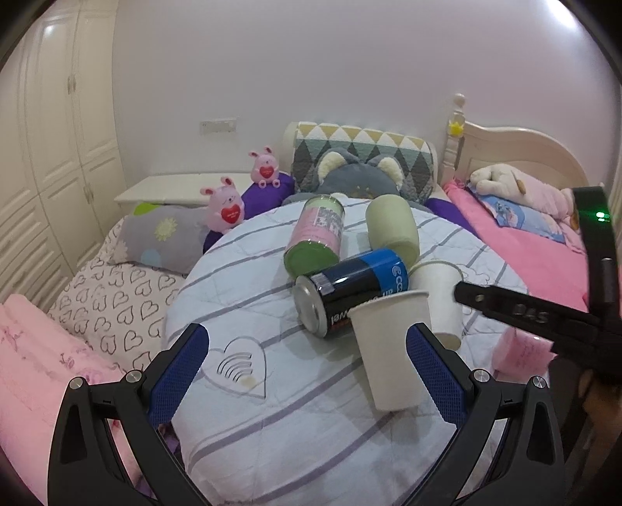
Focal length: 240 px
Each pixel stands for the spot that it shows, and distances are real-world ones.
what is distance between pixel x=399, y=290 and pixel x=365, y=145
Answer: About 91.4 centimetres, straight-line.
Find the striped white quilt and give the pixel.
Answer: x=272, y=428
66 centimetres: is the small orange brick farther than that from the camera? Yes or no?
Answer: I don't see any small orange brick in this image.
